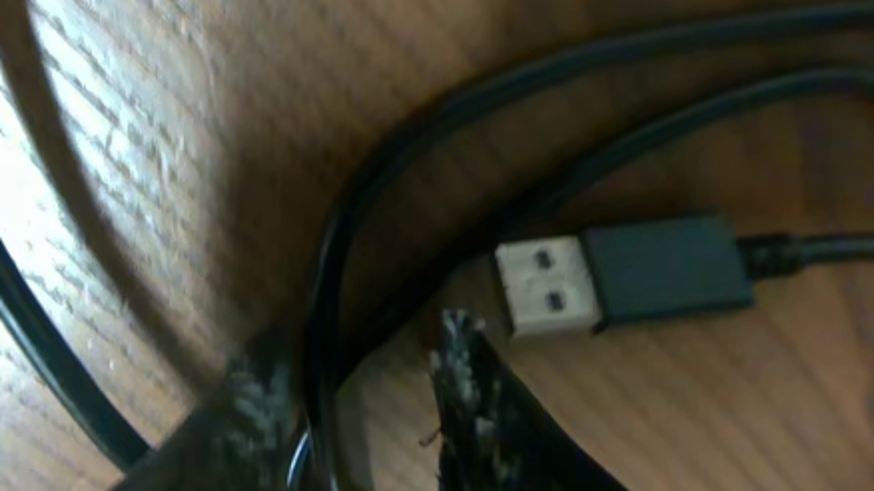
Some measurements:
<question>What's the minimum gripper opening that fits around the USB plug? (Unit: centimeters) Digits only.</question>
<answer>1.4</answer>
<question>From this vantage point, how far off is the USB plug? (Unit: centimeters) Digits only.</question>
<answer>9.7</answer>
<question>I need the length of the USB plug. (Unit: centimeters) Digits only.</question>
<answer>3.7</answer>
